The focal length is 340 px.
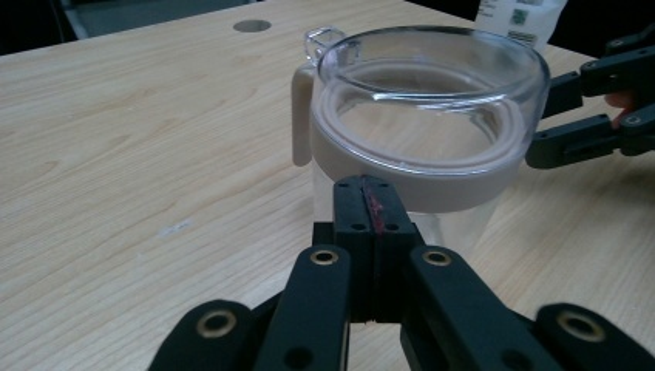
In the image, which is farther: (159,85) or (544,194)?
(159,85)

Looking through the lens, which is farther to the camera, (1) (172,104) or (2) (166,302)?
(1) (172,104)

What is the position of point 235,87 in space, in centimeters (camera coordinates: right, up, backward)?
(-8.9, 9.5, -32.2)

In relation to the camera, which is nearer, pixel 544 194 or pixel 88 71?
pixel 544 194

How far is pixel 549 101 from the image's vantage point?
0.701ft

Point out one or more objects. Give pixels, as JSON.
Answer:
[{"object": "jar", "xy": [420, 139]}]

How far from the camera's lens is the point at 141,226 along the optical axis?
0.20 meters

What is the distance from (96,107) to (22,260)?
6.31 inches

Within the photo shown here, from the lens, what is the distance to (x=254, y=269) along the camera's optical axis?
0.587ft

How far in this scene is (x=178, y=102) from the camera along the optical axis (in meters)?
0.30

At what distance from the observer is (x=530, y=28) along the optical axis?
11.82 inches

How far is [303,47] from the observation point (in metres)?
0.39

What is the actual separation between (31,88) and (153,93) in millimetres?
116

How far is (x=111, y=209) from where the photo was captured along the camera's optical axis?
0.682 ft

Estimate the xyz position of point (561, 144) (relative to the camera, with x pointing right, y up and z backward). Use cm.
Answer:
(12.5, 2.2, -17.8)

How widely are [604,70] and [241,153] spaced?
238mm

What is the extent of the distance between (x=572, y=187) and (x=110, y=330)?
11.26 inches

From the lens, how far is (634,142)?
163 millimetres
